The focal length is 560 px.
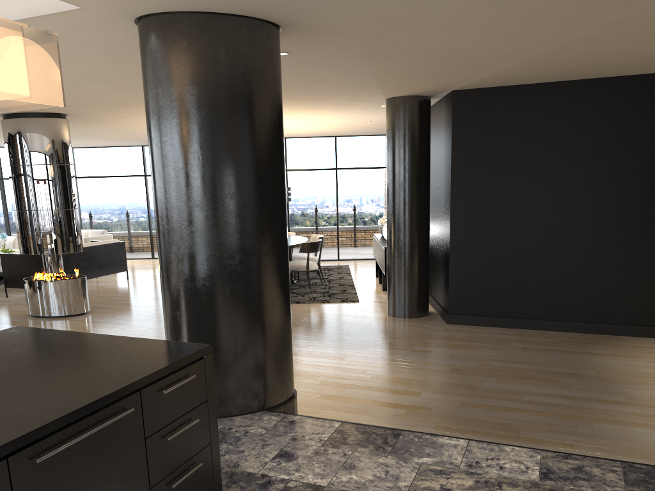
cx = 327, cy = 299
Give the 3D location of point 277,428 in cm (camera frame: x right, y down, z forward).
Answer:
(-32, 82, 359)

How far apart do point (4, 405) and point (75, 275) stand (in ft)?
21.8

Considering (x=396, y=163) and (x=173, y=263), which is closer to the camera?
(x=173, y=263)

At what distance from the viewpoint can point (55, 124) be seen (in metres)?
7.41

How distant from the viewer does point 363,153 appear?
487 inches

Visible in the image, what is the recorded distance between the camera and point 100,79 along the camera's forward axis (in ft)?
17.1

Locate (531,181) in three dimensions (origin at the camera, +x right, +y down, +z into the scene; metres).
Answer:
(2.27, -1.32, 6.28)

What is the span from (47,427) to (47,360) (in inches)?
27.5

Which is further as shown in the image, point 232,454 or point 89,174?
point 89,174

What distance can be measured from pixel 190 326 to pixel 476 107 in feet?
14.4

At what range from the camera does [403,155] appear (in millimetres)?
6881

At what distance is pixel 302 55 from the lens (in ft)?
14.7

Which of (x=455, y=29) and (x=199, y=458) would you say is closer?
(x=199, y=458)

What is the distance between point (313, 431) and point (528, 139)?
437cm

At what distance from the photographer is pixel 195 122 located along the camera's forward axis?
3.40 metres

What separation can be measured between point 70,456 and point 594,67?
5530 millimetres

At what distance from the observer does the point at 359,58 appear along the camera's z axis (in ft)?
15.2

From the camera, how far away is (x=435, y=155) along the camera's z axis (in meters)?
7.47

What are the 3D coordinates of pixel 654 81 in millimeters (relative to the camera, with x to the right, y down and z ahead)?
(3279, -2191, 5670)

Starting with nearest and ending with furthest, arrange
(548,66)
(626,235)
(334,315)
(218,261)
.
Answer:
(218,261) → (548,66) → (626,235) → (334,315)

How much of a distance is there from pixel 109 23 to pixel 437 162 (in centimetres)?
477

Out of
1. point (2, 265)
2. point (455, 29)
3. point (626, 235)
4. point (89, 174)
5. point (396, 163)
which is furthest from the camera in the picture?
point (89, 174)

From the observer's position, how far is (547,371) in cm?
515
